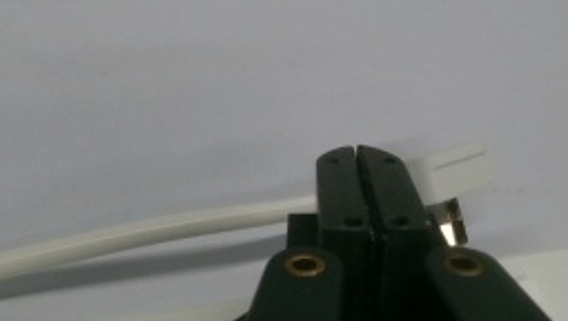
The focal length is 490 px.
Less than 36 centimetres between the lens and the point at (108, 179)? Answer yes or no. yes
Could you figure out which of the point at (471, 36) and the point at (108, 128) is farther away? The point at (471, 36) is the farther one.
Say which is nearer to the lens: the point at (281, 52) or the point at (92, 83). The point at (92, 83) sits closer.
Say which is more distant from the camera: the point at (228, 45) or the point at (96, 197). Looks like the point at (228, 45).
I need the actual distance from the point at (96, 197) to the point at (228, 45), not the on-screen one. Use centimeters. I get 8.9 centimetres.
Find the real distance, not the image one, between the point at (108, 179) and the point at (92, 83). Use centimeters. Estimated: 4.2 centimetres.
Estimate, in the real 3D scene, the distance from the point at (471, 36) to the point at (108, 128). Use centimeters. They're about 19.9 centimetres apart.
